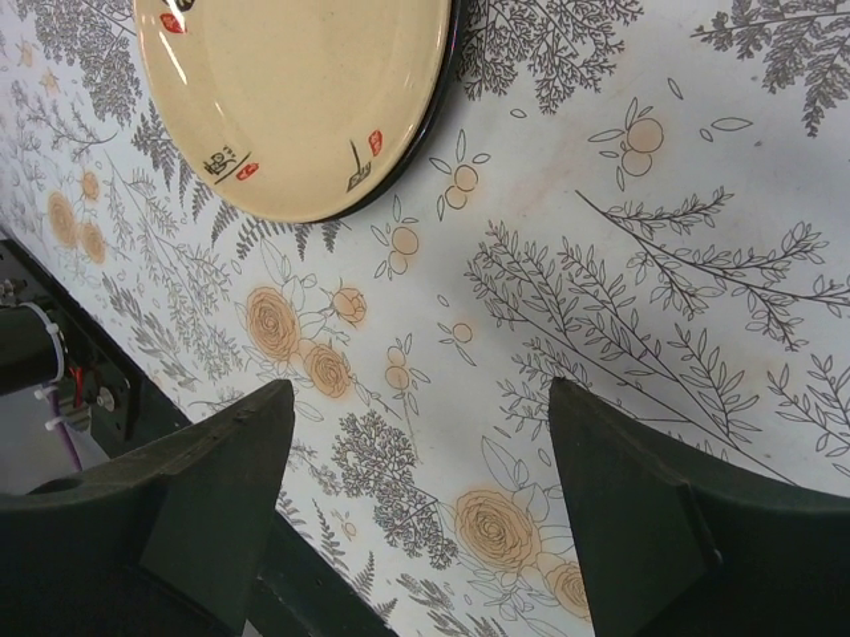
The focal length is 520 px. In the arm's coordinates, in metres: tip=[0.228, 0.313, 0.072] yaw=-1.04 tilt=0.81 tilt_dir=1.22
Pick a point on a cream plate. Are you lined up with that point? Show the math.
Cream plate: pixel (294, 102)
Spot straight below the gripper: (507, 340)
Gap right in the image ~ -0.091 m
Gap up in the image ~ 0.087 m
Image right, in the arm's axes = (cos(yaw), sin(yaw)) = (cos(-1.04), sin(-1.04)) = (0.506, -0.862)
Image up, in the arm's axes = (-sin(yaw), cos(yaw)) = (0.862, 0.506)
Move = gap right * image right + gap up * image up = -0.091 * (0.506, -0.862) + 0.087 * (0.862, 0.506) = (0.029, 0.122) m
Target = tip + move = (0.228, 0.313) + (0.029, 0.122) = (0.257, 0.435) m
Length of the move = sqrt(0.029**2 + 0.122**2) = 0.125 m
Lined up (within 0.02 m)? 0.125 >= 0.02, so no
